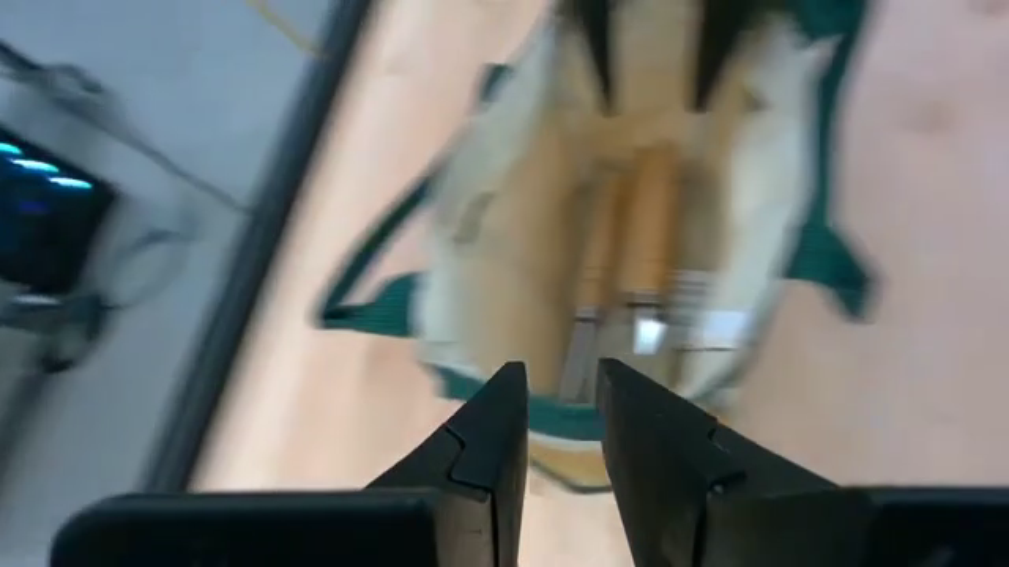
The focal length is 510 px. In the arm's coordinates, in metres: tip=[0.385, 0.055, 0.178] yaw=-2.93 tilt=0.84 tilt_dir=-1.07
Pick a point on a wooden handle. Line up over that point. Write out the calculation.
Wooden handle: at (647, 259)
Going straight down, the gripper lands at: (638, 469)
Gap right in the image ≈ 0.019 m
Gap up in the image ≈ 0.113 m
Image right, in the arm's axes = (cos(yaw), sin(yaw)) = (cos(-2.93), sin(-2.93)) = (-0.978, -0.210)
Image up, in the arm's axes = (-sin(yaw), cos(yaw)) = (0.210, -0.978)
Move = gap right * image right + gap up * image up = 0.019 * (-0.978, -0.210) + 0.113 * (0.210, -0.978) = (0.005, -0.115) m
Target = tip + move = (0.385, 0.055) + (0.005, -0.115) = (0.390, -0.060) m
Distance to move = sqrt(0.005^2 + (-0.115)^2) = 0.115 m
Lined up to begin with (within 0.02 m)? 0.115 >= 0.02, so no
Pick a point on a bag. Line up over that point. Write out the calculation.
Bag: at (552, 120)
Going straight down, the gripper lands at: (638, 469)
Gap right in the image ≈ -0.013 m
Gap up in the image ≈ 0.145 m
Image right, in the arm's axes = (cos(yaw), sin(yaw)) = (cos(-2.93), sin(-2.93)) = (-0.978, -0.210)
Image up, in the arm's axes = (-sin(yaw), cos(yaw)) = (0.210, -0.978)
Move = gap right * image right + gap up * image up = -0.013 * (-0.978, -0.210) + 0.145 * (0.210, -0.978) = (0.043, -0.139) m
Target = tip + move = (0.385, 0.055) + (0.043, -0.139) = (0.428, -0.084) m
Distance to move = sqrt(0.043^2 + (-0.139)^2) = 0.145 m
Lined up to begin with (within 0.02 m)? 0.145 >= 0.02, so no
